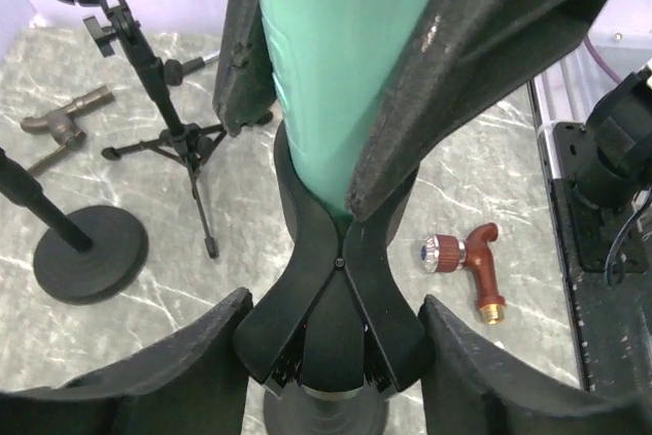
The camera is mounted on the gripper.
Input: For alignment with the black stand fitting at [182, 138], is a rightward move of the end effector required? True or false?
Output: false
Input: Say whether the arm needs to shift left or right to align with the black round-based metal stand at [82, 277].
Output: The answer is left.
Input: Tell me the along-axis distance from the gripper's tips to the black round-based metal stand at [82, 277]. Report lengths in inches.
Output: Around 6.6 inches to go.
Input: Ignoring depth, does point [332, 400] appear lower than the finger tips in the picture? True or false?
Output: True.
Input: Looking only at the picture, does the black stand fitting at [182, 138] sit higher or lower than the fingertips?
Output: The black stand fitting at [182, 138] is higher in the picture.
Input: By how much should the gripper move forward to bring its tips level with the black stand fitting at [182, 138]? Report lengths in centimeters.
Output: It's 28.3 centimeters.
